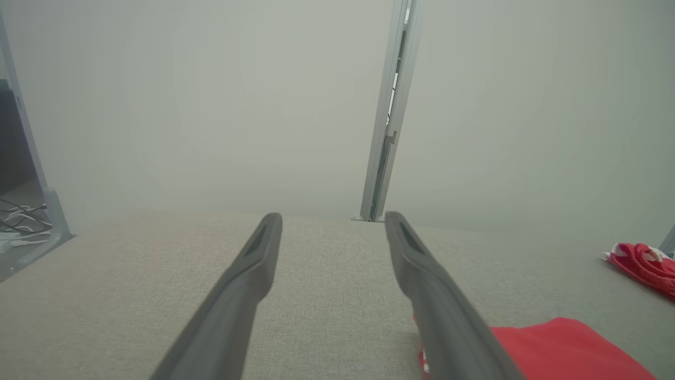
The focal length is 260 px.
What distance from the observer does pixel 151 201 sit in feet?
2.379

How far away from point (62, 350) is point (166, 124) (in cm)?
58.2

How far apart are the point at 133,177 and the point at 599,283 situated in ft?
3.372

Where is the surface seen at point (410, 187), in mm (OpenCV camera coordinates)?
(209, -41, 739)

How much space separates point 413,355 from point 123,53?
821 millimetres

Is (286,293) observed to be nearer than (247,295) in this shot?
No

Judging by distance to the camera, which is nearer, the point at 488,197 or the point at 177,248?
the point at 177,248

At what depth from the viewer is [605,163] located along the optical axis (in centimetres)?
70.7

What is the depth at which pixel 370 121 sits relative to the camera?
0.665 meters

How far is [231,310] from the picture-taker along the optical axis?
65mm

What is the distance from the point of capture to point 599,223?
77.6cm

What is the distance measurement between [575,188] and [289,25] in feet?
2.952

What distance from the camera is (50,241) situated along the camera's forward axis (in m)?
0.777

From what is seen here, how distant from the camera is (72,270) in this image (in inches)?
11.38

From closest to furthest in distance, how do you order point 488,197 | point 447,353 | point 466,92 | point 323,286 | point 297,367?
point 447,353 → point 297,367 → point 323,286 → point 466,92 → point 488,197

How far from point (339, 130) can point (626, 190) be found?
88.2 cm

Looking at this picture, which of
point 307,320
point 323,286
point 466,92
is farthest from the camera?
point 466,92

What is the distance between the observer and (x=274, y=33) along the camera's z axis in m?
0.581

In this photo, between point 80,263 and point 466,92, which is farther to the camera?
point 466,92

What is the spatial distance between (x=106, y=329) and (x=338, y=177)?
56.4 centimetres

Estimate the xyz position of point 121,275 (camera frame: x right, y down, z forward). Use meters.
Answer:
(-0.247, 0.085, 0.286)

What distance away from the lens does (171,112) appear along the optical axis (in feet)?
2.077

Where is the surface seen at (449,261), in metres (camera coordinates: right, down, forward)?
(0.161, 0.086, 0.371)
